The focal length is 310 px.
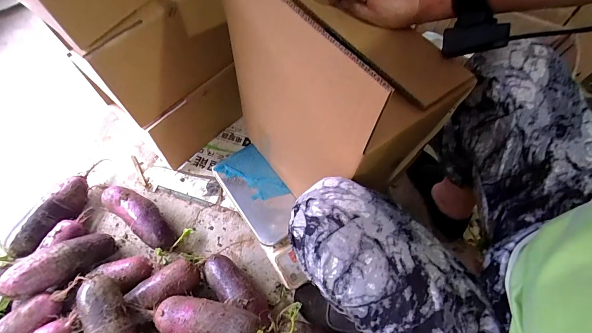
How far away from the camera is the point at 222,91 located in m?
0.687

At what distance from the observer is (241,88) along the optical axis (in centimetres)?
58.5

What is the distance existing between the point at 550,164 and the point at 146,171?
2.623 ft

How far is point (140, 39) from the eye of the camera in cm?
49.5

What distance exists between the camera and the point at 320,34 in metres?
0.296

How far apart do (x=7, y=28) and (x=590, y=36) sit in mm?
1630

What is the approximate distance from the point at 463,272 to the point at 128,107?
58.8cm

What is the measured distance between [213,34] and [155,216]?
0.402m

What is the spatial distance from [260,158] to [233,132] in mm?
190

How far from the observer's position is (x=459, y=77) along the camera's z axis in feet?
1.363

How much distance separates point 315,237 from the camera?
1.128 ft

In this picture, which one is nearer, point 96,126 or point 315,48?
point 315,48

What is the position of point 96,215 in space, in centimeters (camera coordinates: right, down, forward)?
(-47.7, 11.7, 72.4)

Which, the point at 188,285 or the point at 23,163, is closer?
the point at 188,285

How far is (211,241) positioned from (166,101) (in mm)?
324

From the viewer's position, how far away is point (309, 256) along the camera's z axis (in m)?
0.356

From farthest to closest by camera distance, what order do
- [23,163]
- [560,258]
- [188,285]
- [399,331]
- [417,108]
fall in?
1. [23,163]
2. [188,285]
3. [417,108]
4. [399,331]
5. [560,258]

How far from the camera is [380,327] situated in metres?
0.343

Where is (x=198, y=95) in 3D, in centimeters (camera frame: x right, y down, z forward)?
(-21.1, -15.4, 66.7)

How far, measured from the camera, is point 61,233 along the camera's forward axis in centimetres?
63.9

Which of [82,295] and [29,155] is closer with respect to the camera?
[82,295]

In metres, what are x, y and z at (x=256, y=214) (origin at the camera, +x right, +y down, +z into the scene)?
(-0.082, 0.100, 0.639)

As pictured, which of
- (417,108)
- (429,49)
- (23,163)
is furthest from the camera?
(23,163)
